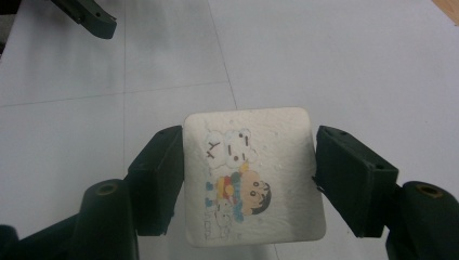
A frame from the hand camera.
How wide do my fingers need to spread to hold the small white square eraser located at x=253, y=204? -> About 47 mm across.
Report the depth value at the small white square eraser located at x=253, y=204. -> I'd estimate 82 mm.
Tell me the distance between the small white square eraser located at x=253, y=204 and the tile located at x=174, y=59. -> Somewhere around 178 mm.
